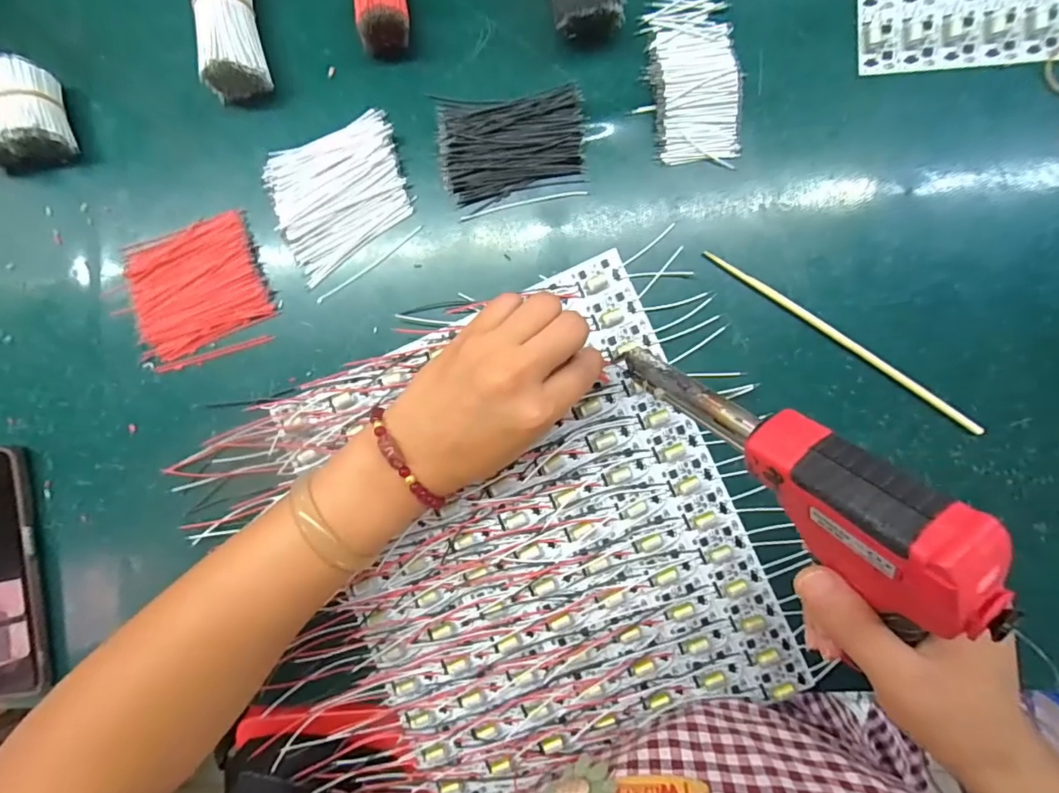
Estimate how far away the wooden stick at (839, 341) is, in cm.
30.0
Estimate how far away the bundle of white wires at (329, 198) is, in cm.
31.9
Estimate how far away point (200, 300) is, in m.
0.325
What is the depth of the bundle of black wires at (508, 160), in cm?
31.0
